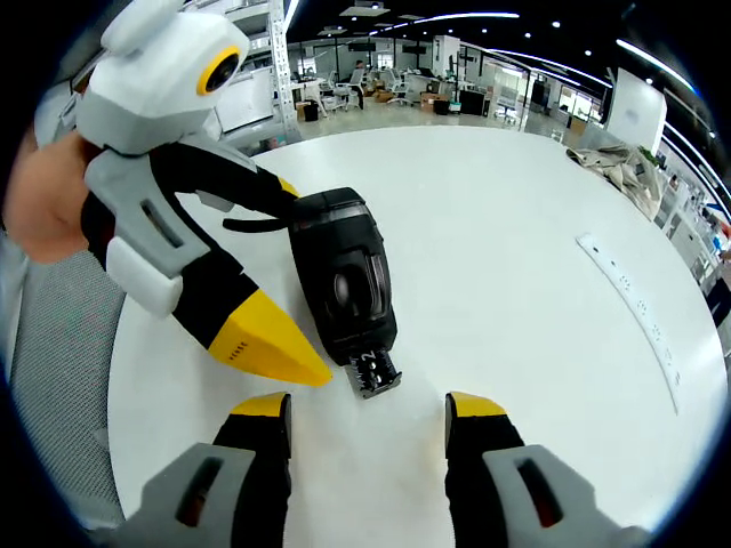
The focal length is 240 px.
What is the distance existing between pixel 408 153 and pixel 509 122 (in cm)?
507.3

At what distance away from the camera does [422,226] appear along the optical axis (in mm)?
235

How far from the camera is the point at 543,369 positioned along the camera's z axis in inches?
5.36

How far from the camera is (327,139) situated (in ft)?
1.41

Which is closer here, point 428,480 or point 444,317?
point 428,480

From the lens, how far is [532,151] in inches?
17.25

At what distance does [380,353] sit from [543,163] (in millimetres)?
545

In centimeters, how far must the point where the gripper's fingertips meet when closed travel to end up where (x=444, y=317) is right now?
7.6

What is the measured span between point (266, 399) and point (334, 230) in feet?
0.28

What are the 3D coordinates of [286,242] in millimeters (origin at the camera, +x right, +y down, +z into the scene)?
(-84, -40, 229)

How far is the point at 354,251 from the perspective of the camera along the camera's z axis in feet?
0.36

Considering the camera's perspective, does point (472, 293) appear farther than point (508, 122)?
No

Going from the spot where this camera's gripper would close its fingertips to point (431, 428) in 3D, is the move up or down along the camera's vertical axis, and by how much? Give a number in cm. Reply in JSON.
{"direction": "down", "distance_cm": 2.5}

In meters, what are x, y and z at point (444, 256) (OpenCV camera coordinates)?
(0.067, -0.024, 0.208)

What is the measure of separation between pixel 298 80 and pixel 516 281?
4.61 m

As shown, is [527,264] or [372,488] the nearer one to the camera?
[372,488]

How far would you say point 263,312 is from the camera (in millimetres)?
81

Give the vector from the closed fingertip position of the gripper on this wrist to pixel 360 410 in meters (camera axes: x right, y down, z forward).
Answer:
(-0.010, 0.016, 0.006)

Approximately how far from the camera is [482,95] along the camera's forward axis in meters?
3.23

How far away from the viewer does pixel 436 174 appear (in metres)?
0.31

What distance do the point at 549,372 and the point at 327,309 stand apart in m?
0.17

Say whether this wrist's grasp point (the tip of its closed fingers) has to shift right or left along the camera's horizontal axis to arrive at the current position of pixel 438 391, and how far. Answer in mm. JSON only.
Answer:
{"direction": "right", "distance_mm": 39}

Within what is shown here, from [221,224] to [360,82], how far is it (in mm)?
4772

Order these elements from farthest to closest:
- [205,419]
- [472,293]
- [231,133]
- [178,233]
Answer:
[231,133], [472,293], [205,419], [178,233]

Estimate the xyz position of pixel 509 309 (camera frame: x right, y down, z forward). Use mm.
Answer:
(112, 22, 170)

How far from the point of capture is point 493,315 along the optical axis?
16.8 cm

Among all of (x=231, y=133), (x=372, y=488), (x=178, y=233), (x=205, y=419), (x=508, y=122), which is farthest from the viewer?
(x=508, y=122)
